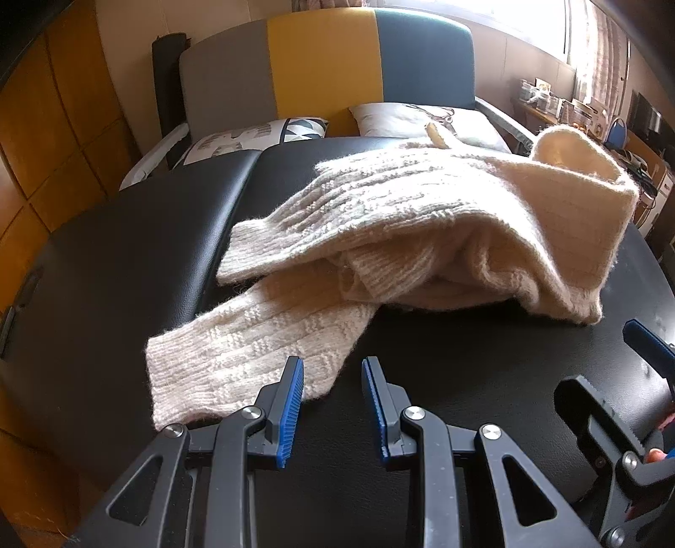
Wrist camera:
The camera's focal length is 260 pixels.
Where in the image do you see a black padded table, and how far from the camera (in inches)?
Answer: (x=126, y=253), 12 in
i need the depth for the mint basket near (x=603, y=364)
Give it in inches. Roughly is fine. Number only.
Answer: Not found
